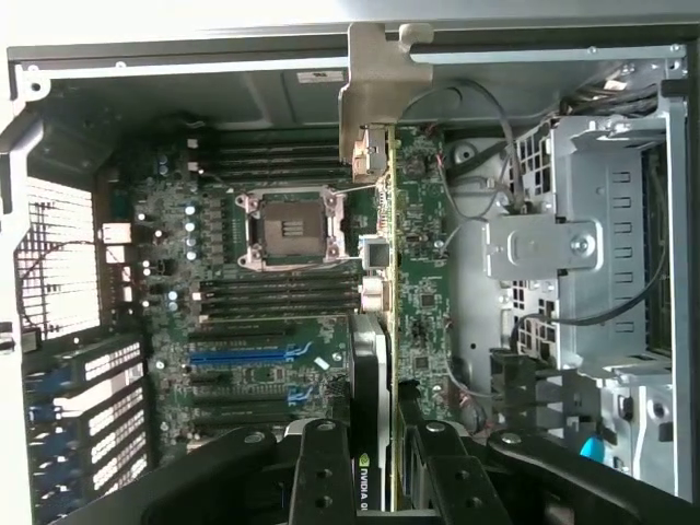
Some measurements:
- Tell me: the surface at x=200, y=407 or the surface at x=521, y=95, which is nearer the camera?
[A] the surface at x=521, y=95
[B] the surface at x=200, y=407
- [A]
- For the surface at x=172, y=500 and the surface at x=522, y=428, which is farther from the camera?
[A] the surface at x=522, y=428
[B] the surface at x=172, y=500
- [A]
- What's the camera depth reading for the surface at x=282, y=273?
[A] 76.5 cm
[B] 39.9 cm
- [B]
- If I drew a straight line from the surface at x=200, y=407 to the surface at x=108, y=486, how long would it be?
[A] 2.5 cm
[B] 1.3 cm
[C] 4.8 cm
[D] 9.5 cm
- [D]
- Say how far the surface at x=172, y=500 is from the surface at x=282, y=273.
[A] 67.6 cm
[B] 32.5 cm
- [B]
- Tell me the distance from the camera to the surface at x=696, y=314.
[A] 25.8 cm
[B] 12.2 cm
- [A]
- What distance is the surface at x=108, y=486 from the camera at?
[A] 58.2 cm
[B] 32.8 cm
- [B]
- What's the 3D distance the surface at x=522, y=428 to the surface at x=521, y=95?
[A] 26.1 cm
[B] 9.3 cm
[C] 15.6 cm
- [A]
